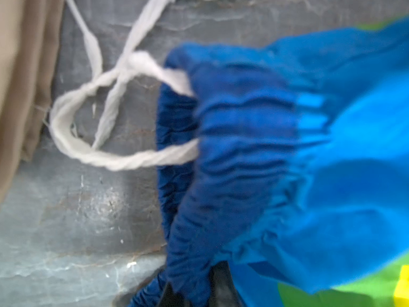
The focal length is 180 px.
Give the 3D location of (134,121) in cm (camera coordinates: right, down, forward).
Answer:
(-3.0, -1.3, 7.5)

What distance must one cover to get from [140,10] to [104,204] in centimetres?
7.8

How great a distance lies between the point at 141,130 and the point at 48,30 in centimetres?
4.4

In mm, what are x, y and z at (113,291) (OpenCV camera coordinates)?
(-49, 69, 97)

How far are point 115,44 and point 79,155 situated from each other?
0.044m

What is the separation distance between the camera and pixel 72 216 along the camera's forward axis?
8.1 cm

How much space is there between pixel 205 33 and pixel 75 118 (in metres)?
0.062

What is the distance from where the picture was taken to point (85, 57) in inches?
2.55

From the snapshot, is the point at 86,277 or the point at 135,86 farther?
the point at 86,277

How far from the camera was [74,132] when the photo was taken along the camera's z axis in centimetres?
7.2

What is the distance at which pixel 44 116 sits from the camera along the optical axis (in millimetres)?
67

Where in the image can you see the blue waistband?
(234, 161)

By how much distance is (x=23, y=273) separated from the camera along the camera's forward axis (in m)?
0.084

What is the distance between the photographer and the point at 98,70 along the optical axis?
0.219ft

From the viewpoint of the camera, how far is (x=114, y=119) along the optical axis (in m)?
0.073

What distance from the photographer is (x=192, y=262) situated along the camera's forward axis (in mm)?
64
